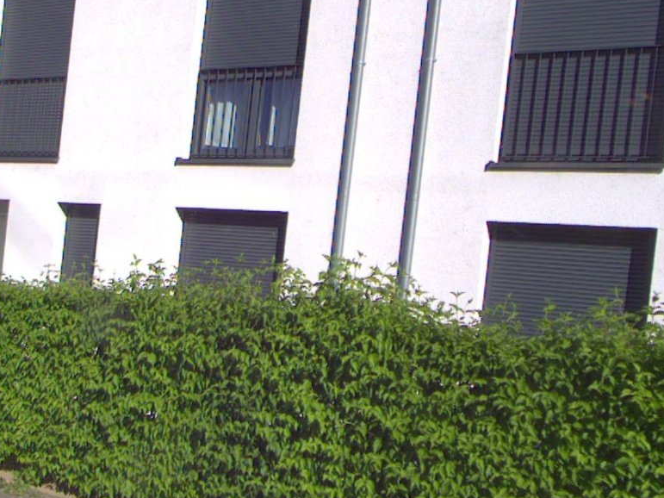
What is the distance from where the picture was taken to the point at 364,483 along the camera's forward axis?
15.5 feet

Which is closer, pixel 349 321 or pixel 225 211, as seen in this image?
pixel 349 321

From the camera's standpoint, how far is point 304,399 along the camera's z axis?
489 cm

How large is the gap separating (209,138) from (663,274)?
200 inches

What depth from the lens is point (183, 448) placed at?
5320 mm

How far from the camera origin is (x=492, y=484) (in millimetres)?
4609

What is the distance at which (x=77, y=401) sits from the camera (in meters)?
5.65

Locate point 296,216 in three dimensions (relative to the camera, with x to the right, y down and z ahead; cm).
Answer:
(-39, -32, 911)

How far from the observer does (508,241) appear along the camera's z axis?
8492 mm

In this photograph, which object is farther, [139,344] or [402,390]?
[139,344]

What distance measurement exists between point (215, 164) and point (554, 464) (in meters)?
5.95

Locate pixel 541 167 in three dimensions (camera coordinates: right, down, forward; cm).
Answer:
(186, -69, 820)

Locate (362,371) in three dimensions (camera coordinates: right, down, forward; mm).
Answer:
(160, 660, 4789)

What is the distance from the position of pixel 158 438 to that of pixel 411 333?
6.00 ft

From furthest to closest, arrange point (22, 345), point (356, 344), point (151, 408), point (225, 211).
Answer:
1. point (225, 211)
2. point (22, 345)
3. point (151, 408)
4. point (356, 344)

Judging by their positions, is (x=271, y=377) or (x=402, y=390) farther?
(x=271, y=377)

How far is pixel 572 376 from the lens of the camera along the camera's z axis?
14.6ft

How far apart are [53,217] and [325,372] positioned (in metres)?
6.52

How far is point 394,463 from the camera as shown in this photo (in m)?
4.72

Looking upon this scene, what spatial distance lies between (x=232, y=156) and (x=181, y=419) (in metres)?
4.83

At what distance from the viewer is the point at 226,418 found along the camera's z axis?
5.20 metres

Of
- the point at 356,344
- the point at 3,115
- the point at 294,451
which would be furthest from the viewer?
the point at 3,115

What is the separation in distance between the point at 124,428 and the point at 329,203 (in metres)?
4.07
